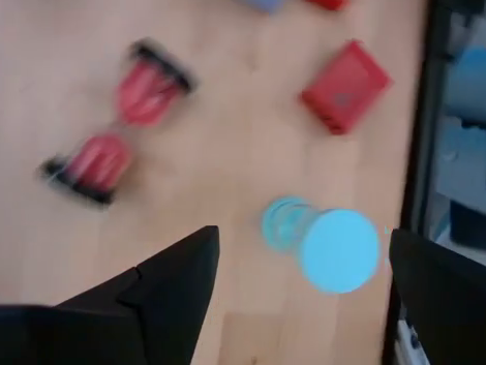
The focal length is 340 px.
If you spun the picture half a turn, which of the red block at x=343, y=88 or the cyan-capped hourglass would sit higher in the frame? the cyan-capped hourglass
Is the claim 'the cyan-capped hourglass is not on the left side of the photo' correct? yes
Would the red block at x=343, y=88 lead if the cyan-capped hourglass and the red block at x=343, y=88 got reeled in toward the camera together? no
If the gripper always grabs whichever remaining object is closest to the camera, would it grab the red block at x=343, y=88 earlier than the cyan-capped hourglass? no
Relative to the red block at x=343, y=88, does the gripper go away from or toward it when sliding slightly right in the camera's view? toward
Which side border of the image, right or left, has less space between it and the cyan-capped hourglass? right
